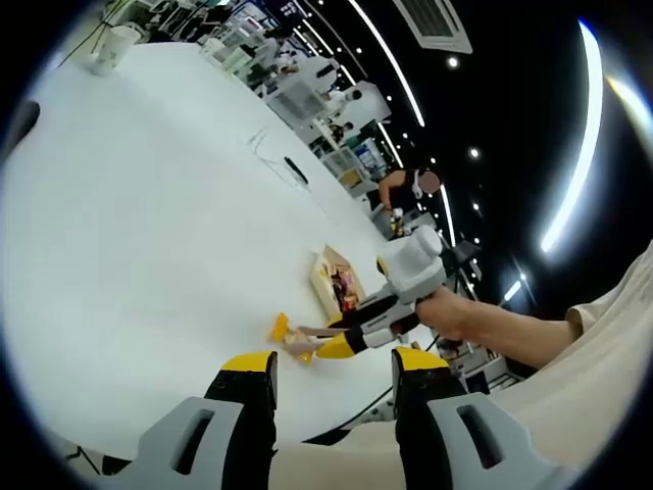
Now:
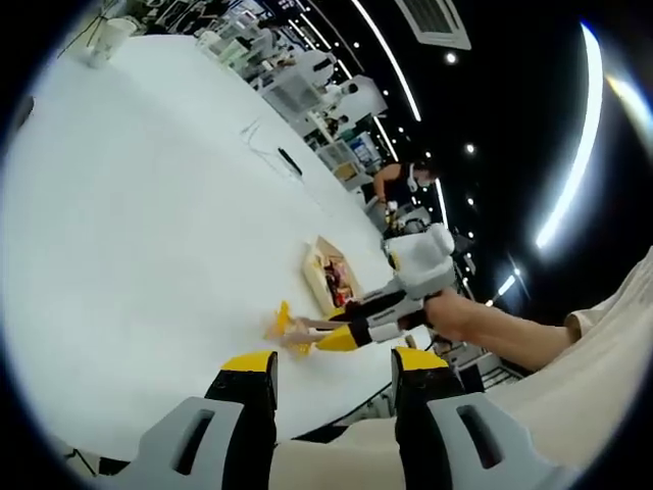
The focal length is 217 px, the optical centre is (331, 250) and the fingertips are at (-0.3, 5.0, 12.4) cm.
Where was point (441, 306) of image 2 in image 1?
[434, 309]
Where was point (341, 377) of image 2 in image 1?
[342, 383]
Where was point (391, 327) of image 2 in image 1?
[384, 332]
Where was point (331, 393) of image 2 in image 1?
[333, 398]
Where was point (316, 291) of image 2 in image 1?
[323, 299]
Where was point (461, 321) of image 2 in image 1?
[456, 320]
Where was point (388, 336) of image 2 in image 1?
[382, 341]
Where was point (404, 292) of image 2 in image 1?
[396, 296]
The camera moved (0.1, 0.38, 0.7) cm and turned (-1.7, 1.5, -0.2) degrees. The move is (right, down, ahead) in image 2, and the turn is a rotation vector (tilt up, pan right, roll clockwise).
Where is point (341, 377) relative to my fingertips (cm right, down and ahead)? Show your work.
In image 1: (342, 383)
Lens distortion: too large to triangulate
Depth ~ 33.0 cm
Right of the camera ~ 1.8 cm
Down from the camera ~ 21.9 cm
Offset = (right, down, depth) - fingertips = (1.8, 21.9, 33.0) - (-0.3, 5.0, 12.4) = (2.1, 16.9, 20.6) cm
Between the fingers? no
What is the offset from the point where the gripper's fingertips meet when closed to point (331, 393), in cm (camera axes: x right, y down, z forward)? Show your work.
In image 1: (333, 398)
Lens distortion: too large to triangulate
Depth ~ 28.4 cm
Right of the camera ~ 0.0 cm
Down from the camera ~ 22.2 cm
Offset = (right, down, depth) - fingertips = (0.0, 22.2, 28.4) - (-0.3, 5.0, 12.4) = (0.3, 17.2, 16.0) cm
Between the fingers? no
